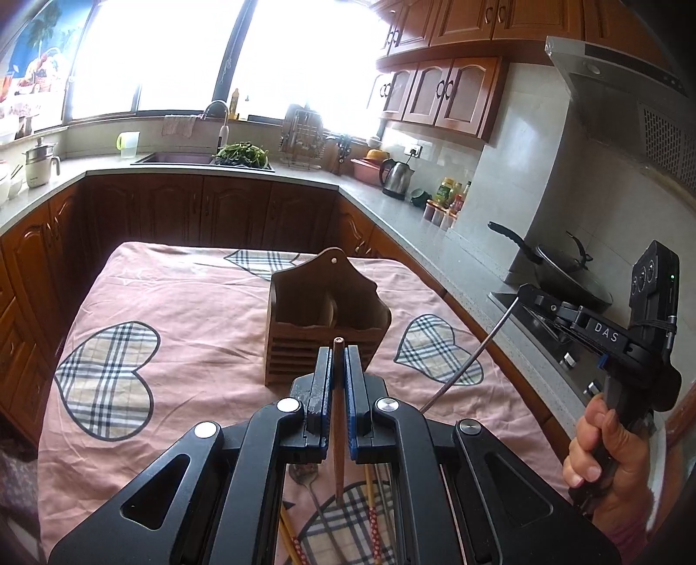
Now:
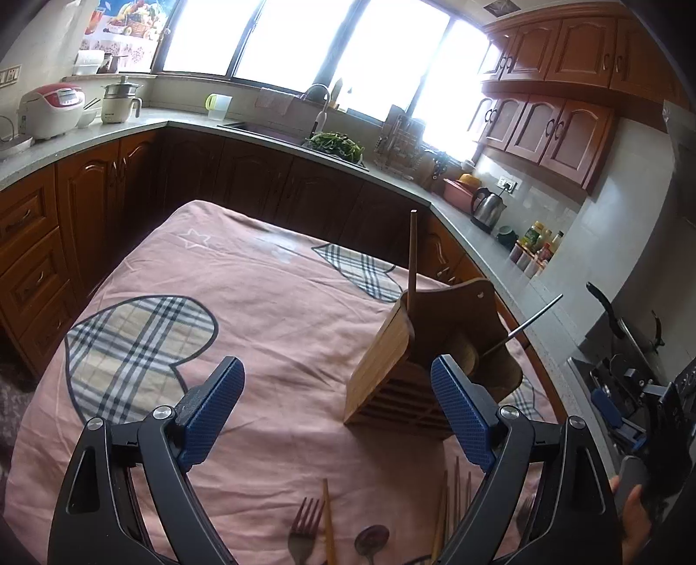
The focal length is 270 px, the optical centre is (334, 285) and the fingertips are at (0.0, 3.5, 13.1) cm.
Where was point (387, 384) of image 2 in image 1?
[272, 343]
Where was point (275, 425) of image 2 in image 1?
[211, 394]
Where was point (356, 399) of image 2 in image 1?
[265, 363]
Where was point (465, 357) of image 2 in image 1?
[329, 310]
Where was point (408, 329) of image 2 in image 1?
[272, 300]
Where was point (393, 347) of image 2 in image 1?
[269, 317]
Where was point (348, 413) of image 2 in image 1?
[264, 376]
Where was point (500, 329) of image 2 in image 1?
[366, 283]
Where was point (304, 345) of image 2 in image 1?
[225, 334]
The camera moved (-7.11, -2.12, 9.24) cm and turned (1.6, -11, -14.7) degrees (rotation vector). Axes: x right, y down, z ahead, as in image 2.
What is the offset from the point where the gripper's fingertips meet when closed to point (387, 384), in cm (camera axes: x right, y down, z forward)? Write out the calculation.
Match in image 1: (272, 343)
Lens distortion: too large to triangulate
Depth by eye ~ 21.1 cm
Right of the camera ~ 4.4 cm
Down from the camera ~ 8.3 cm
From the fingertips = (right, down, depth) - fingertips = (4.4, 8.3, 21.1) - (0.0, 3.5, 13.1) = (4.4, 4.8, 8.0) cm
Is that point where the fingertips would close? no
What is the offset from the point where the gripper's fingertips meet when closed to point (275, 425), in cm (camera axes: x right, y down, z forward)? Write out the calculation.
Match in image 1: (211, 394)
Lens distortion: too large to triangulate
Depth by eye ~ 22.3 cm
Right of the camera ~ -5.5 cm
Down from the camera ~ 13.1 cm
From the fingertips = (right, down, depth) - fingertips = (-5.5, 13.1, 22.3) - (0.0, 3.5, 13.1) = (-5.5, 9.6, 9.2) cm
Is that point where the fingertips would close? no
